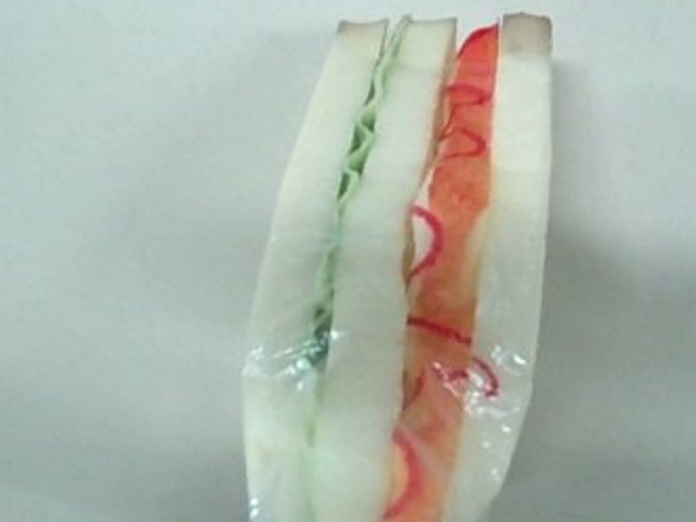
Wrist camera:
viewer distance to the point at (562, 502)	23.0 cm
the point at (223, 438) compared to the sandwich at (404, 348), nearer	the sandwich at (404, 348)
distance from camera to the point at (406, 489)	11.1 cm
nearer the camera, the point at (570, 72) or the point at (247, 379)	the point at (247, 379)
viewer distance to the point at (278, 493)	11.5 cm
straight-line distance the sandwich at (404, 348) to the point at (570, 72)	11.8 cm
line length the point at (568, 306) to the point at (562, 502)	5.9 cm
